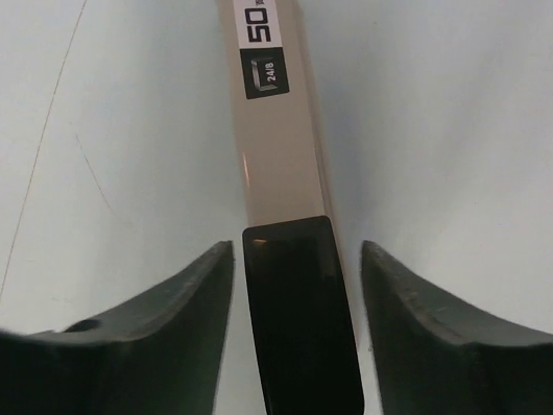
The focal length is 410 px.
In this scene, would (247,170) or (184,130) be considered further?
(184,130)

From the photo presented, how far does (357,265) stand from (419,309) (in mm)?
85

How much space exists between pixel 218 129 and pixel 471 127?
103 mm

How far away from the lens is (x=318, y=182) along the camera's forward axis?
0.375ft

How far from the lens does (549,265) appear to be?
16.2cm

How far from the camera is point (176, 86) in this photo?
0.550ft

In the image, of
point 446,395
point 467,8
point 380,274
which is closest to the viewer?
point 446,395

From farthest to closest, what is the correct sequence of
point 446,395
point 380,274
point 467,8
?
1. point 467,8
2. point 380,274
3. point 446,395

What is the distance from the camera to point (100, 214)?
0.17 metres

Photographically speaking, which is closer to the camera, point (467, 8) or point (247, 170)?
point (247, 170)

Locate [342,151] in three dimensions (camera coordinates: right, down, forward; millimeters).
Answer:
(27, -23, 164)

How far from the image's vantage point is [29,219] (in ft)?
0.58

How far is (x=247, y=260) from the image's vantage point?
114 millimetres

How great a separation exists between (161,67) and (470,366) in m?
0.16

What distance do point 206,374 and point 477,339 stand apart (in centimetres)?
7.3

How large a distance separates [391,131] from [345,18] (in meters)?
0.05

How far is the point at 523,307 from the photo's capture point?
0.16 m

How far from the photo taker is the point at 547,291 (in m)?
0.16

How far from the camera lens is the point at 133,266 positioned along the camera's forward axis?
174 millimetres

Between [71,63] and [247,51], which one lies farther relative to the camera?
[71,63]

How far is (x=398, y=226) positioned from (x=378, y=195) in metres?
0.01

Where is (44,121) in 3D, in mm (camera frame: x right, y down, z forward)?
(-97, -36, 173)

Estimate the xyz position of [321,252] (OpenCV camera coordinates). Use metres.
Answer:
(0.012, 0.012, 0.110)
